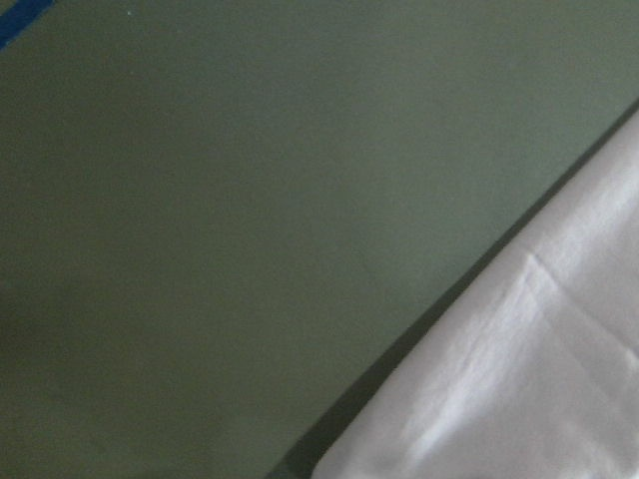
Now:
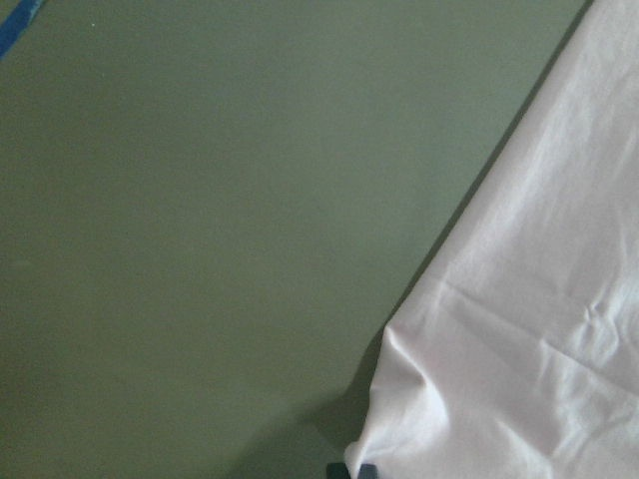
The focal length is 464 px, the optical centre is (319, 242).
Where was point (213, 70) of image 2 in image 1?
[262, 84]
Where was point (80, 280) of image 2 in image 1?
[69, 313]
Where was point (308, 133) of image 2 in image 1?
[364, 173]
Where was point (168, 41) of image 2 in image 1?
[214, 43]
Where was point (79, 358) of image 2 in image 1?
[53, 408]
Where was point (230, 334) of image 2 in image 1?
[238, 404]
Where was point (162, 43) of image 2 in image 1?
[207, 45]
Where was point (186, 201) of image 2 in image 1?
[209, 234]
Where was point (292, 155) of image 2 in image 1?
[341, 197]
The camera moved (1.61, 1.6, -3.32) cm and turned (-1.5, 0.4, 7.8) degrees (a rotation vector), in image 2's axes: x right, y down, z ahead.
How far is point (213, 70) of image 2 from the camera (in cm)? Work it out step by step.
In image 1: (262, 84)
Lens distortion: small
With the camera's turn undone = (262, 84) rotated by (1.5, -0.4, -7.8) degrees = (236, 80)
Parallax in x = 236 − 213 = 23 px
Pixels from centre = 236 − 319 = -83 px
Depth = (focal length × move right − pixels from centre × move ahead) / parallax = (464 × 1.61 − (-83) × (-3.32)) / 23 = (747.04 − 275.56) / 23 = 471.48 / 23 = 20.5 cm
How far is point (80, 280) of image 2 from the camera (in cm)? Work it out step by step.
In image 1: (69, 313)
Lens distortion: small
With the camera's turn undone = (69, 313) rotated by (1.5, -0.4, -7.8) degrees = (77, 334)
Parallax in y = 334 − 280 = 54 px
Pixels from centre = 334 − 242 = 92 px
Depth = (focal length × move down − pixels from centre × move ahead) / parallax = (464 × 1.6 − 92 × (-3.32)) / 54 = (742.4 − (-305.44)) / 54 = 1047.84 / 54 = 19.4 cm
